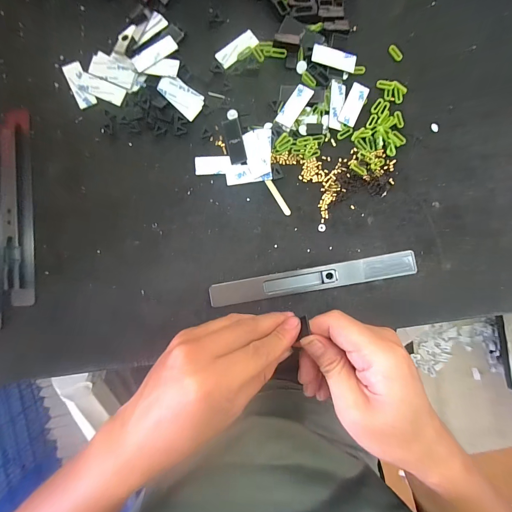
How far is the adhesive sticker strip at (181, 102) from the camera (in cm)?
29.3
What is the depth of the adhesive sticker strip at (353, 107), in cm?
30.3
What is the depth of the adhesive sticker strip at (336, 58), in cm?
30.0
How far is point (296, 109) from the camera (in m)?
0.29
